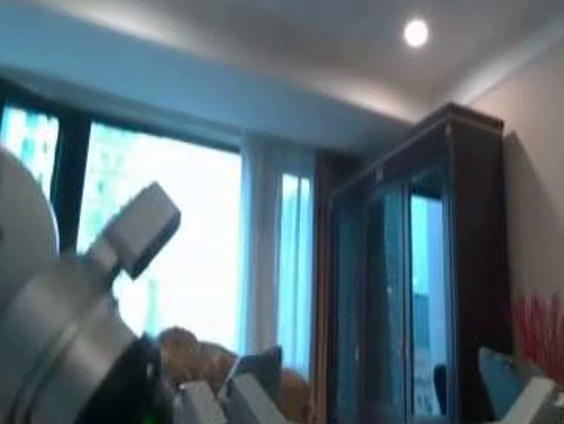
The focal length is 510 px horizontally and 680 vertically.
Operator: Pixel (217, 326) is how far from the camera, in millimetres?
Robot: 4018 millimetres
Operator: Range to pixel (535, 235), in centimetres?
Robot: 260.1 centimetres
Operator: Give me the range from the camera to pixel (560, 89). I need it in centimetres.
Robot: 253.8 centimetres
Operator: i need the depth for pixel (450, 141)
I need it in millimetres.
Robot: 2735 millimetres
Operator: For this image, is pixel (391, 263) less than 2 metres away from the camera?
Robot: No
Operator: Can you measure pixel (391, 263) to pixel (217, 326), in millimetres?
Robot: 1471 millimetres
